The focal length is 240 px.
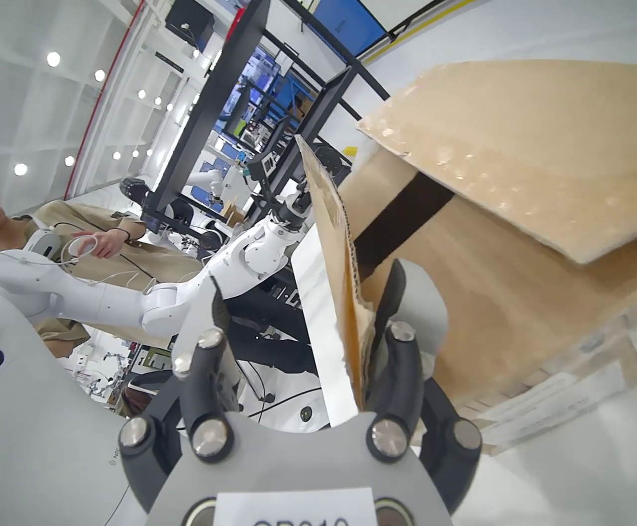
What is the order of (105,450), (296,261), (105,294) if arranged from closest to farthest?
(105,450), (105,294), (296,261)

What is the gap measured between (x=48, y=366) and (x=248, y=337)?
74.1 cm

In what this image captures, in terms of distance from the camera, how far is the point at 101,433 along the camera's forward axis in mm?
370

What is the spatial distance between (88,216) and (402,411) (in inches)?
48.45

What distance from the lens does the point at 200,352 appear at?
0.264 feet

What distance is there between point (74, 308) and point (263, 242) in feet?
1.438

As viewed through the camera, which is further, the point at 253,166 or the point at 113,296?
the point at 113,296

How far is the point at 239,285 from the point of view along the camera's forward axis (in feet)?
1.902

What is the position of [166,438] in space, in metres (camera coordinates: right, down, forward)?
(-0.041, 0.052, 0.072)

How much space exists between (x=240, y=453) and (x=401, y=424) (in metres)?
0.043

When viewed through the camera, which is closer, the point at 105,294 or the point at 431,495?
the point at 431,495

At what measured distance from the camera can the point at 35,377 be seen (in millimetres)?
321

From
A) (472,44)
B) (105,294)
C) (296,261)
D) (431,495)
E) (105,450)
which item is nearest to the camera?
(431,495)

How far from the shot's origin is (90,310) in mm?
537

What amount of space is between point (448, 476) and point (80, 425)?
510 millimetres

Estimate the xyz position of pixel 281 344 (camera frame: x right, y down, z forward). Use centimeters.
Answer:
(-11.6, 37.5, 115.3)

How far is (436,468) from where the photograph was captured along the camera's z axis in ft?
0.219

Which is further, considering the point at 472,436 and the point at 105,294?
the point at 105,294

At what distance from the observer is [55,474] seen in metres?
0.285

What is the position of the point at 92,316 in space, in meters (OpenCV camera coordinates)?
(-0.483, 0.112, 0.542)

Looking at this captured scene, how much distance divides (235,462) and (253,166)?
433mm

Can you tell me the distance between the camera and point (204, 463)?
0.060m

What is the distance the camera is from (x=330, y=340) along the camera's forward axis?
0.517 meters
